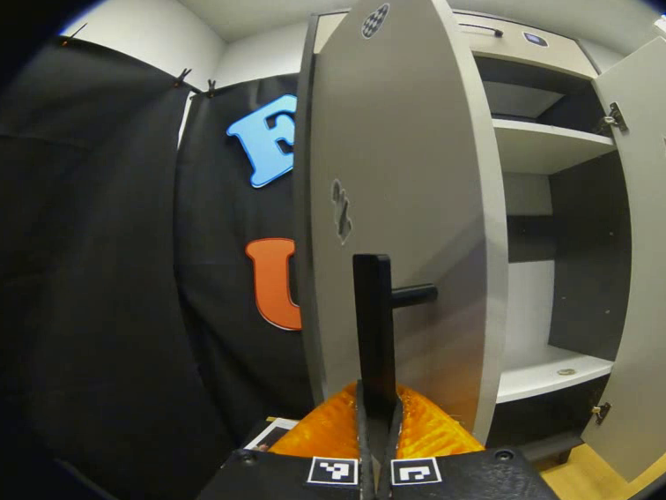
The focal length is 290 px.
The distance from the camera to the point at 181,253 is 779mm.
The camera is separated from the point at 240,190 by 775mm.
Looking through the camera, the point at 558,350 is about 409mm away.
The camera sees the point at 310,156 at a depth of 297mm.
